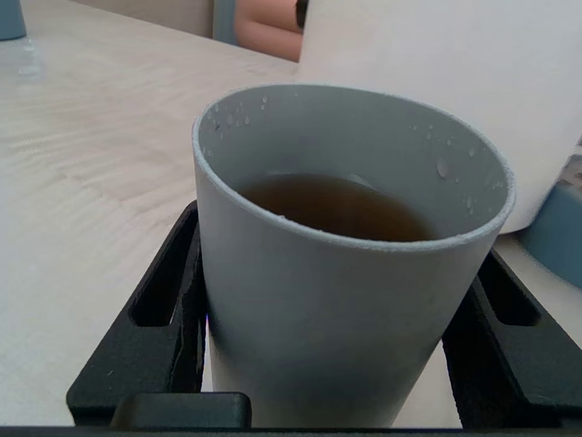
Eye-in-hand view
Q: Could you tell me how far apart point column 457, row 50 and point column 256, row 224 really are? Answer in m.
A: 0.197 meters
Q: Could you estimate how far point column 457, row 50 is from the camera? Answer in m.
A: 0.217 meters
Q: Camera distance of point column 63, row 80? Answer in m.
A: 0.470 meters
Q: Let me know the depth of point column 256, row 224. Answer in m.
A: 0.071 meters
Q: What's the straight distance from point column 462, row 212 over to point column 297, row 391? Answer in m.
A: 0.061 meters
